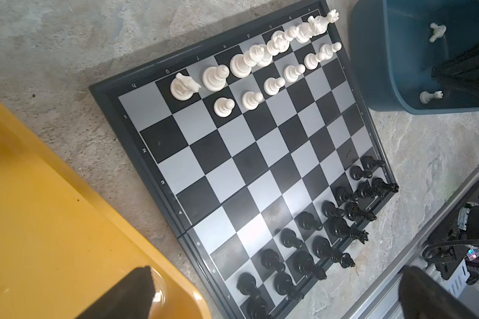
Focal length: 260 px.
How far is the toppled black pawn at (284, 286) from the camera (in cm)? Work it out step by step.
Actual size ≈ 2.9 cm
Edge pixels: (276, 274), (294, 300)
Apparent size = √((294 − 276)² + (300 − 274)²) = 32 px
Distance = focal length × actual size ÷ apparent size = 260 × 2.9 ÷ 32 = 23.6 cm
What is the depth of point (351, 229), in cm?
27.9
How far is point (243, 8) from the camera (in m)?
0.276
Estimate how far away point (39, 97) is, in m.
0.191
